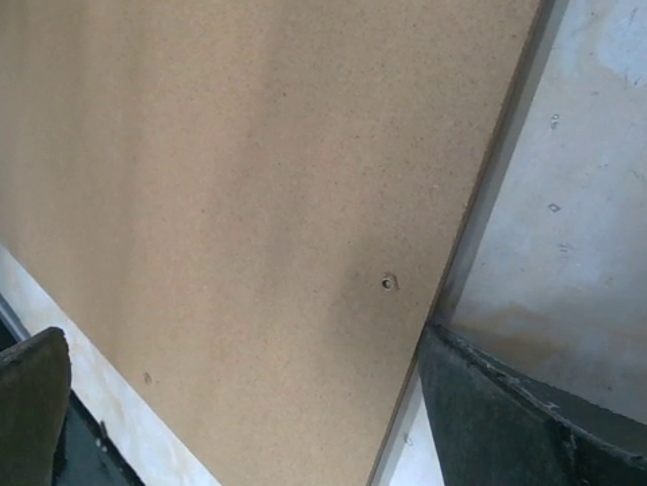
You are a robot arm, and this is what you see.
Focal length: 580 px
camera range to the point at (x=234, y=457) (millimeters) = 219
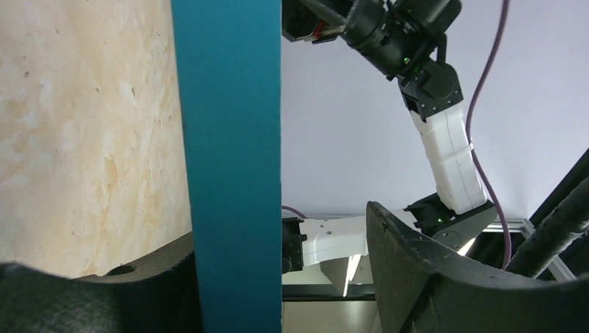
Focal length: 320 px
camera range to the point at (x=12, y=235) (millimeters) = 114
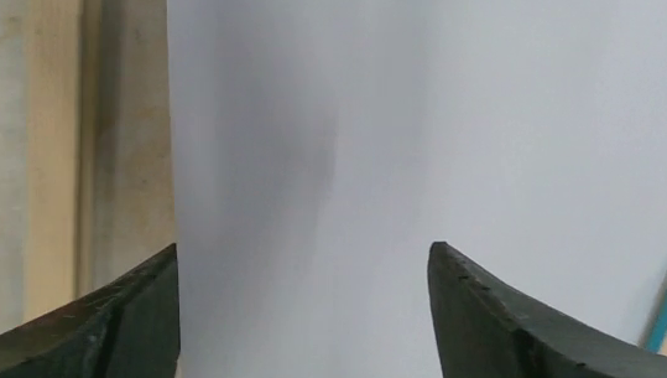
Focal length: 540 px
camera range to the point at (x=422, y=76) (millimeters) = 214
